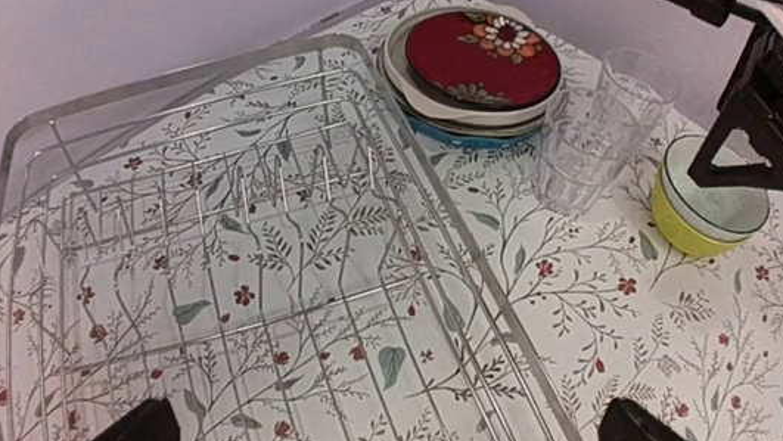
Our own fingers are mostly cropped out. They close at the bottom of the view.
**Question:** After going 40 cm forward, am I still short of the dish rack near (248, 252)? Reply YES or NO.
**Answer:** NO

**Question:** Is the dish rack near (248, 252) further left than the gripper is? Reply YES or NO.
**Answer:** YES

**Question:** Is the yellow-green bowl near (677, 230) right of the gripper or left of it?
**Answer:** right

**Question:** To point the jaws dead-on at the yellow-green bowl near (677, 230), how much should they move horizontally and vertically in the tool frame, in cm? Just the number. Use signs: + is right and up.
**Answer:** (24.7, -11.5)

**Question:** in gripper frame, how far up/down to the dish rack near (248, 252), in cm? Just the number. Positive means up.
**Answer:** -13.9

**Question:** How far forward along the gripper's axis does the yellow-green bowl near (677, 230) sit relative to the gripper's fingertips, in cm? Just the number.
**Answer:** 26.2

